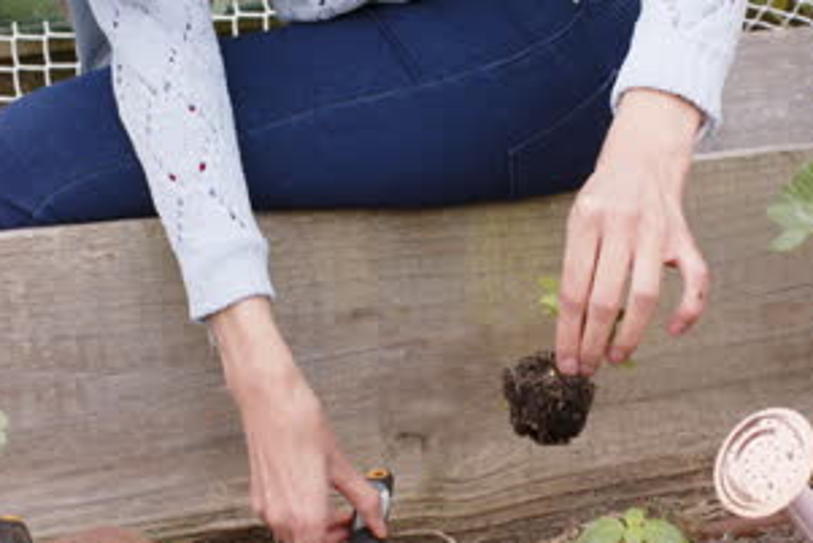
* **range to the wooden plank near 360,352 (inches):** 68.8
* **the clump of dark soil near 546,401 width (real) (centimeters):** 5.5
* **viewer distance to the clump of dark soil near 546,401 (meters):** 1.598
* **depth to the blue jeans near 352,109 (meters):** 1.679
